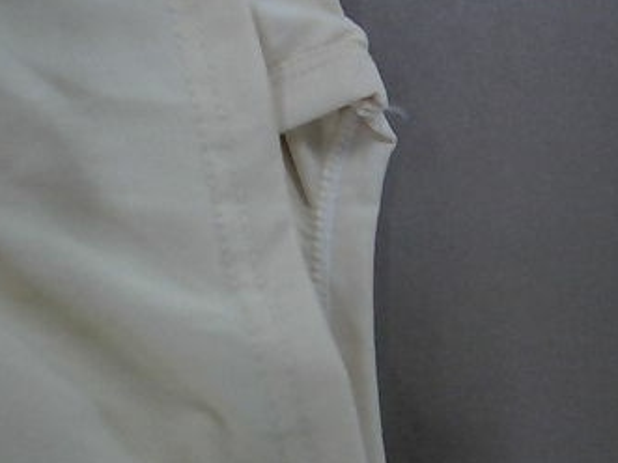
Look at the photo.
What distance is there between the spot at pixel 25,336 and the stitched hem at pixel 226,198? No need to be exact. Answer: Roughly 59 millimeters
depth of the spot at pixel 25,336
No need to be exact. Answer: Roughly 209 millimeters
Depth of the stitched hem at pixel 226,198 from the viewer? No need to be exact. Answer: Roughly 221 millimeters
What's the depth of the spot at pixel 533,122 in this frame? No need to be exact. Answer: Roughly 236 millimeters
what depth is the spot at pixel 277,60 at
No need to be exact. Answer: Roughly 226 millimeters
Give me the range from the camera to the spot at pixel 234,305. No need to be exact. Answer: Roughly 215 millimeters
